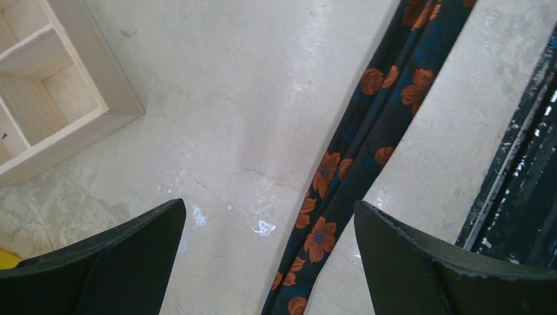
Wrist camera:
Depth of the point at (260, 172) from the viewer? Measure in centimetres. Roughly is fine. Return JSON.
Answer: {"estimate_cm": 28}
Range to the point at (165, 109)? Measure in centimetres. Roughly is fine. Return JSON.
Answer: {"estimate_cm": 28}
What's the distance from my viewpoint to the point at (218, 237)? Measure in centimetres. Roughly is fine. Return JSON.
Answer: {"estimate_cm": 29}
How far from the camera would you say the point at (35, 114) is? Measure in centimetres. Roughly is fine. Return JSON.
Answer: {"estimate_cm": 25}
